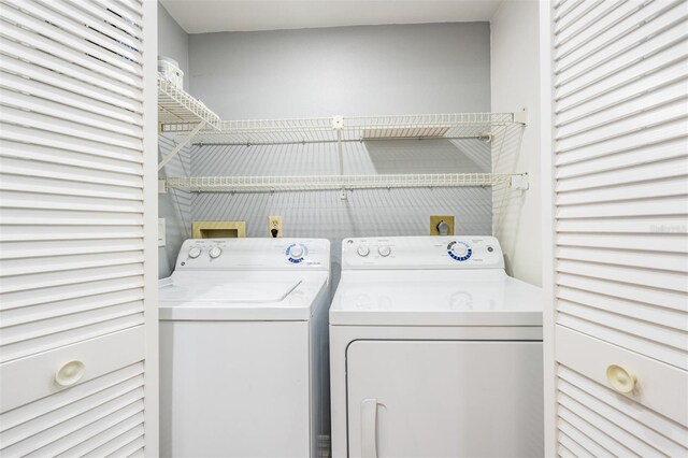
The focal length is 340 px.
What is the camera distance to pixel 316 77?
2.03 metres

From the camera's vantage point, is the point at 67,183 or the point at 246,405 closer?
the point at 67,183

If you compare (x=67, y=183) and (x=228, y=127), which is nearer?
(x=67, y=183)

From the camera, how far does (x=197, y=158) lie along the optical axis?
2.10 meters

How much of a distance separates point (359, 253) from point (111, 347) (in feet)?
3.87

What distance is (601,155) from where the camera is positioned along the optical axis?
0.70 metres

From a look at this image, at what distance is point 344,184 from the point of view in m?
1.94

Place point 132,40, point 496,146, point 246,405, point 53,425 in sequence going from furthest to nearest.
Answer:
1. point 496,146
2. point 246,405
3. point 132,40
4. point 53,425

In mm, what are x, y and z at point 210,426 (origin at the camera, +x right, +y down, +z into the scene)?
(-428, 631, 1080)

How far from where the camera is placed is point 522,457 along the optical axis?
1.06 metres

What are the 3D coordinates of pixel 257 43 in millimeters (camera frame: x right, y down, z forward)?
(-526, -1126, 2051)

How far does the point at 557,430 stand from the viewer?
0.83 meters

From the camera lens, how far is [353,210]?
2.03 m

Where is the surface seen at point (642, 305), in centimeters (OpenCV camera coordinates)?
(55, 14, 63)

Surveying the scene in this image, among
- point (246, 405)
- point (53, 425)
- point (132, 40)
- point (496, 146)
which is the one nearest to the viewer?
point (53, 425)

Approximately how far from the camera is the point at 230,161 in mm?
2080

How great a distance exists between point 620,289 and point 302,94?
1.84m

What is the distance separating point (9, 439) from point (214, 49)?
6.81 ft

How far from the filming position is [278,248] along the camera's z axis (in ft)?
5.93

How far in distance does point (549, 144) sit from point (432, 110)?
4.19ft

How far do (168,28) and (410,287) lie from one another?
1896 millimetres

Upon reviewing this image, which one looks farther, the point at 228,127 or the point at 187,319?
the point at 228,127

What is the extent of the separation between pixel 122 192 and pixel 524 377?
1269mm
